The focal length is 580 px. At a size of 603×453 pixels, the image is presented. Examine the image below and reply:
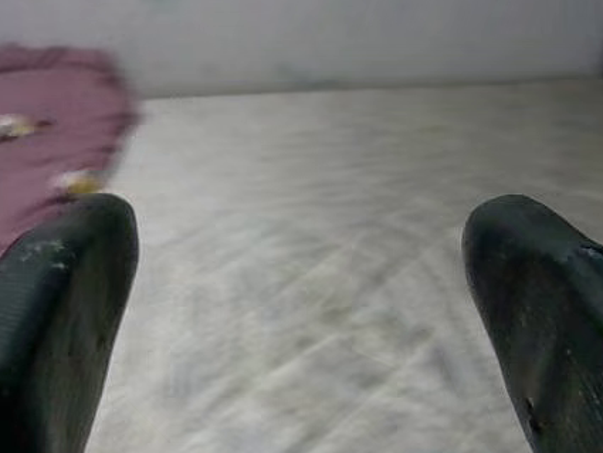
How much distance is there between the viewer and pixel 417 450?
0.534 m

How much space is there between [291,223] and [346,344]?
0.863 ft

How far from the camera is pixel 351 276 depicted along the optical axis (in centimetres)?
75.8

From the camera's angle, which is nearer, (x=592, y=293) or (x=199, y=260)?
(x=592, y=293)

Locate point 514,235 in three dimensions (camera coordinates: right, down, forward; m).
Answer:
(0.032, 0.001, 0.089)

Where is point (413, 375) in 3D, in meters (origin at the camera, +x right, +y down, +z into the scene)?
(0.114, 0.152, 0.613)

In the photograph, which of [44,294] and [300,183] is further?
[300,183]

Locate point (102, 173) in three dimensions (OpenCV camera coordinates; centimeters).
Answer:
(-34.5, -9.1, 98.7)

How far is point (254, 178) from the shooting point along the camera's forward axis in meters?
0.992

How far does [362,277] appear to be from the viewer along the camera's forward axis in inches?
29.73

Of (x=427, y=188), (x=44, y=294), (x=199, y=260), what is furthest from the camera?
(x=427, y=188)

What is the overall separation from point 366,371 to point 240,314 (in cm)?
16.4

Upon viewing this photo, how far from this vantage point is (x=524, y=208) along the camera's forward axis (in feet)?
0.308

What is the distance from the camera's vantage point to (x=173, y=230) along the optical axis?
84.9cm

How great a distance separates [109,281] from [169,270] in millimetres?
693

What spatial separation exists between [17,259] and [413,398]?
1.838 feet

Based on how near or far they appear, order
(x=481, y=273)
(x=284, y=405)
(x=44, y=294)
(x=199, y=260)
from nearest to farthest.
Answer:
(x=44, y=294), (x=481, y=273), (x=284, y=405), (x=199, y=260)

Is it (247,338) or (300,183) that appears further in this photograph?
(300,183)

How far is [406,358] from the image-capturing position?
0.633m

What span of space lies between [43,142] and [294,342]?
2.251ft

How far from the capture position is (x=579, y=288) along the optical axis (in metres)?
0.072

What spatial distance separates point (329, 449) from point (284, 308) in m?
0.201

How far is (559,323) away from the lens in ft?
0.248
